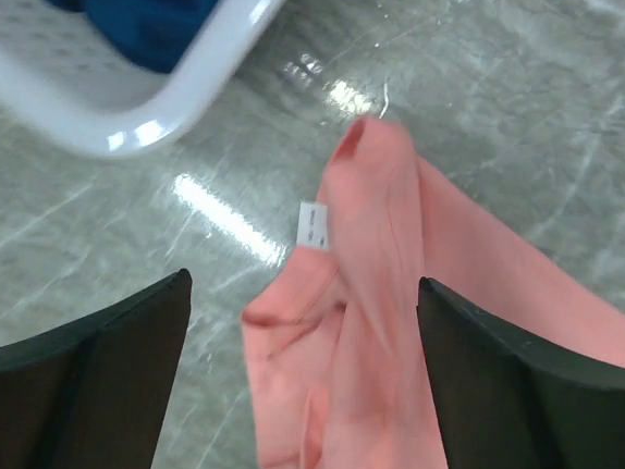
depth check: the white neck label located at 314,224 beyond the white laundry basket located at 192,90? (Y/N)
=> Y
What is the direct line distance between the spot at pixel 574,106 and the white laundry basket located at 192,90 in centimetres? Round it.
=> 19
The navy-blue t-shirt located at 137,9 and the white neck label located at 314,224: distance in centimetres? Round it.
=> 13
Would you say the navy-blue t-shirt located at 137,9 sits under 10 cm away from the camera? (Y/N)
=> N
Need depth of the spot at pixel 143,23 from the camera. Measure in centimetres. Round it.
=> 16
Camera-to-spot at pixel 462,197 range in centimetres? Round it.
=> 22
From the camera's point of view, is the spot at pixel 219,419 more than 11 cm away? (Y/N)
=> Y
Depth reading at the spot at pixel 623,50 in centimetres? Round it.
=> 20
